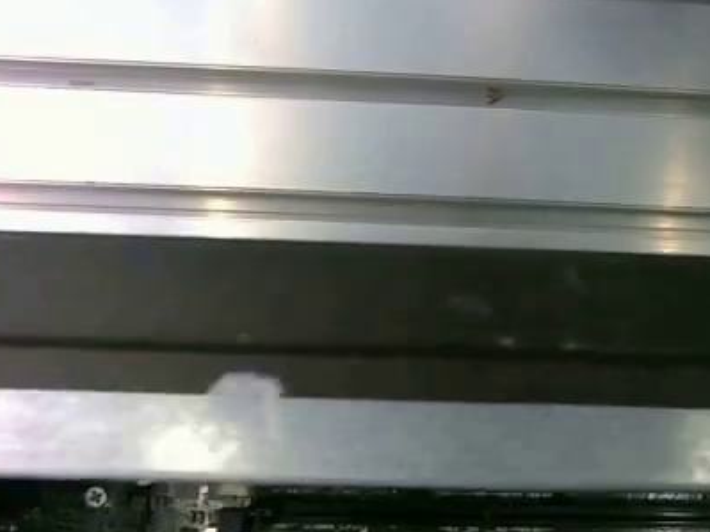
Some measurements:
Figure out whether the point at 73,54 or the point at 250,342 is nearer the camera.
=> The point at 250,342.
How much extra distance from the camera does the point at 139,89 have compared with the point at 479,506 in centimetres?
=> 4.7 cm.
The point at 495,221 — depth in centimetres?
=> 24.0 cm.
Guess how far the point at 474,178 is from the lens. Use centimetres.
=> 23.7 cm.
From the camera, how far is the point at 25,153 in centimetres?
=> 24.1 cm.
Kindly provide the distance between the point at 474,178 and the point at 73,54. Use centimetres.
=> 13.5 cm.
Tell me the distance between the point at 479,506 and the point at 25,153. Use centimetres.
=> 18.0 cm.
